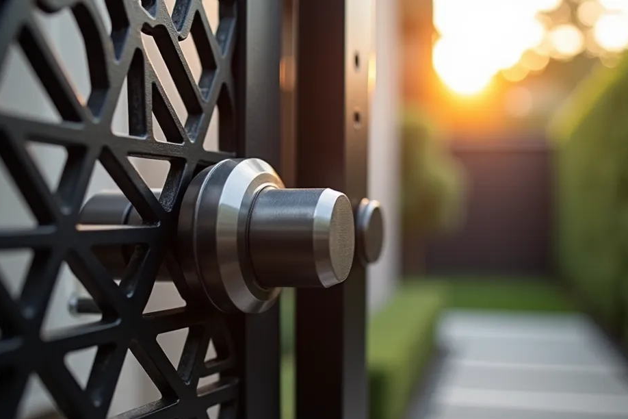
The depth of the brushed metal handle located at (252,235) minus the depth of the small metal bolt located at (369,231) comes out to -6.3 cm.
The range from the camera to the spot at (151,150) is 39.1 cm.
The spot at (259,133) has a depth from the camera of 44.6 cm.
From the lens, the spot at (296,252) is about 39.6 cm away.
